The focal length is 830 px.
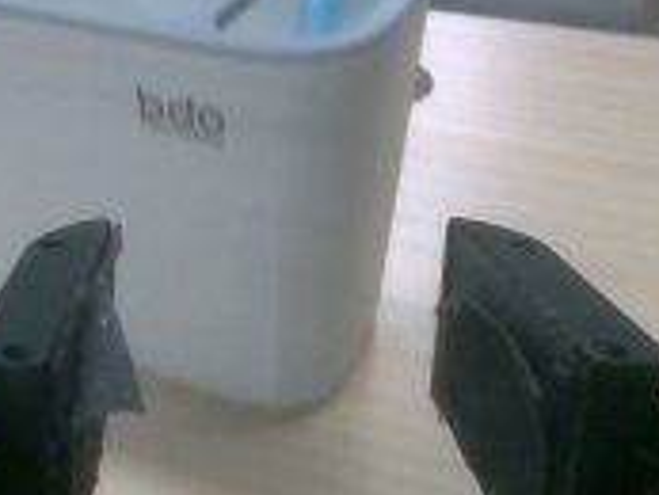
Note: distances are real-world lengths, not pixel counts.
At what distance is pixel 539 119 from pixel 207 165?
8.64 inches

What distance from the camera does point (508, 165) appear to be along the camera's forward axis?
0.335 meters

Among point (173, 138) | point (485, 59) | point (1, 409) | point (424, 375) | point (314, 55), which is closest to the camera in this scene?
point (1, 409)

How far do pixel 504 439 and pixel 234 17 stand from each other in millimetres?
121

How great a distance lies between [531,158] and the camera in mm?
340

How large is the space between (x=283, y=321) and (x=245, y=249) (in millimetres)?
25

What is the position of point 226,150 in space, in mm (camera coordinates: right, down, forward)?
(-22, -21, 173)

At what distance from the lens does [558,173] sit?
33.2 cm

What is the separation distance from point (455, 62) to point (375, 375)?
201 millimetres

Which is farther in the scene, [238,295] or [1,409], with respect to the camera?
[238,295]

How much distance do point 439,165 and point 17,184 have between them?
0.176 metres

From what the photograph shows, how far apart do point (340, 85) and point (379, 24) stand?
1.4cm

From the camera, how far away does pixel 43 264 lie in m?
0.088

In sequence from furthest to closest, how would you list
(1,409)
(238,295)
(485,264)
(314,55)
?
1. (238,295)
2. (314,55)
3. (485,264)
4. (1,409)

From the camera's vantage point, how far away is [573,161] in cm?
33.9

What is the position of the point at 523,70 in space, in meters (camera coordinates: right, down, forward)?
(0.087, -0.082, 0.395)

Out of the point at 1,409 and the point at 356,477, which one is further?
the point at 356,477

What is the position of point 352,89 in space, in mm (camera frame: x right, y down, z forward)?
(4, -31, 164)

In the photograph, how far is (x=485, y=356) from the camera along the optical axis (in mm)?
91

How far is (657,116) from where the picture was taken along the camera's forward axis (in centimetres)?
36.9

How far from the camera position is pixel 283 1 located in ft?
0.641

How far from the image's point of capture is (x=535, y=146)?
0.347 metres

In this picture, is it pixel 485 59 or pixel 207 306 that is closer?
pixel 207 306
